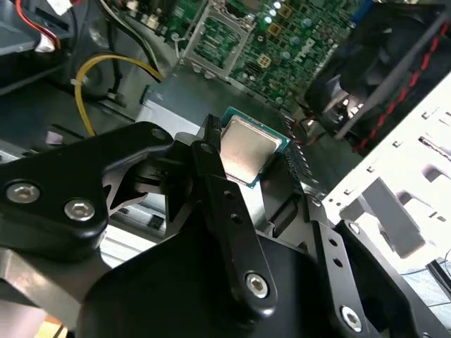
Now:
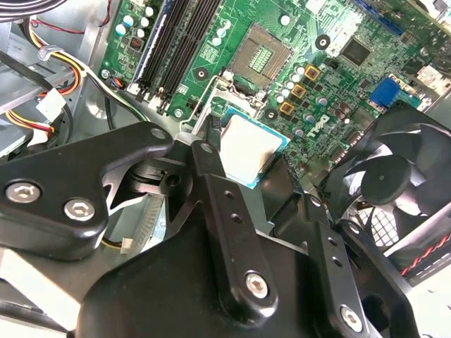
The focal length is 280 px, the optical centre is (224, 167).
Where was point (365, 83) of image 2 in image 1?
[347, 5]
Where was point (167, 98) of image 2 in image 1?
[164, 22]
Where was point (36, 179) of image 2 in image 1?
on the gripper
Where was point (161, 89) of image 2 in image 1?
[158, 10]
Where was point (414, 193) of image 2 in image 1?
[383, 68]
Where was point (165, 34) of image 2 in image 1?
out of view
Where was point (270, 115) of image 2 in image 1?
[260, 38]
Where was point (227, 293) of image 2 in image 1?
on the gripper
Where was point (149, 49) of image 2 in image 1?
out of view
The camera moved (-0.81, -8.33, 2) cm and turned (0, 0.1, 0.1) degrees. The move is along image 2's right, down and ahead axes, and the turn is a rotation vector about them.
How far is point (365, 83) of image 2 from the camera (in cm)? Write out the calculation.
In image 1: (347, 5)
Lens distortion: small
With the camera's turn undone = (347, 5) rotated by (0, -0.1, -0.1) degrees = (346, 5)
Shift in y = 5 − 83 = -78 px
Pixels from centre = 5 − 167 = -162 px
Depth = (focal length × move down − pixels from centre × move ahead) ÷ shift = (280 × (-8.33) − (-162) × 2) ÷ (-78) = (-2332.4 − (-324)) ÷ (-78) = -2008.4 ÷ (-78) = 25.7 cm
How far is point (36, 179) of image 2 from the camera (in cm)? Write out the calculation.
In image 1: it moves with the camera, so can't triangulate
Depth ≈ 6.5 cm
